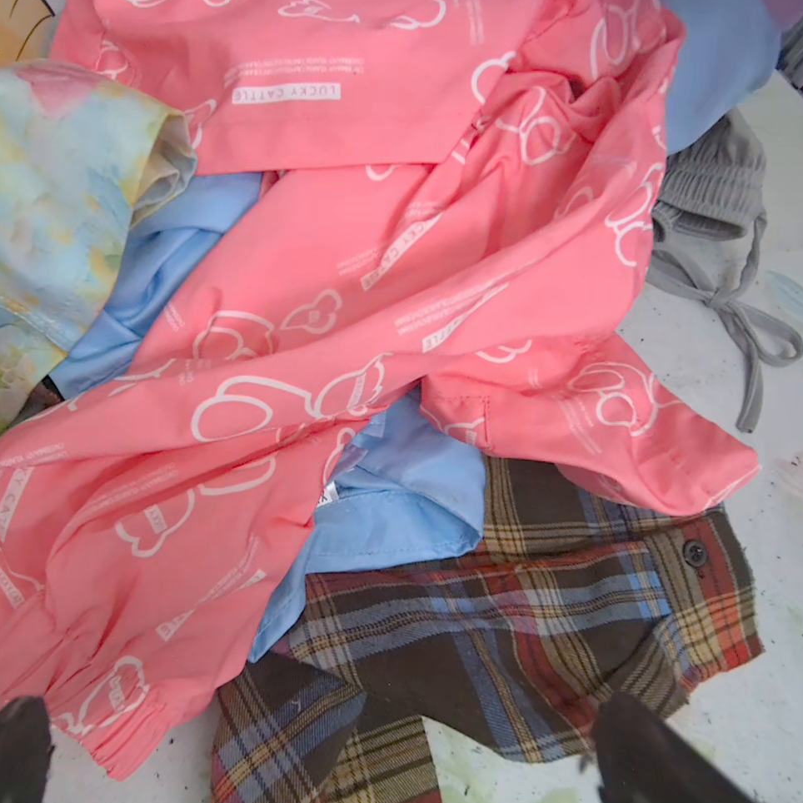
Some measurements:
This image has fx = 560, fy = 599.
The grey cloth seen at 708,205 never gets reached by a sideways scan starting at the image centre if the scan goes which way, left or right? left
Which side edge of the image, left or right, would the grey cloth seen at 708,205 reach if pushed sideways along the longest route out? left
